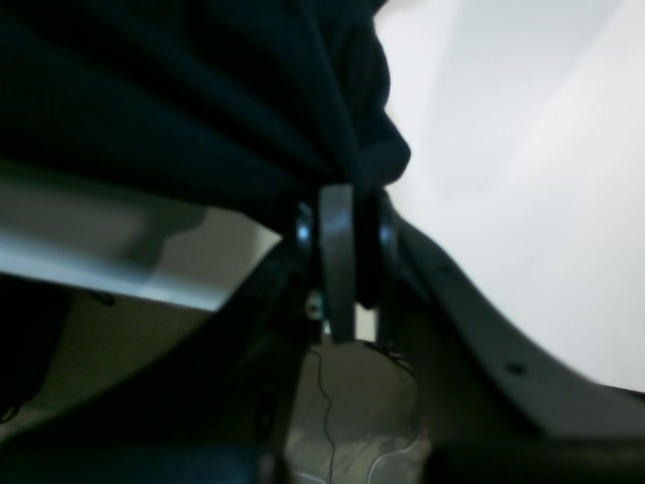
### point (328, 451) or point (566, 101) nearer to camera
point (566, 101)

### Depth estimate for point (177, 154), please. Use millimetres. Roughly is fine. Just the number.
142

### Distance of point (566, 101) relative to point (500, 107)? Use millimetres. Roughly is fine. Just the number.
56

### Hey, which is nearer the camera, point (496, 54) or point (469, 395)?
point (469, 395)

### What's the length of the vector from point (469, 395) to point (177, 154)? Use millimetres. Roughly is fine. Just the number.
127

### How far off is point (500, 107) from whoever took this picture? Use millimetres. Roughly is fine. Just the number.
214

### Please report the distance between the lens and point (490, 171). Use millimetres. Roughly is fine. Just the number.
218

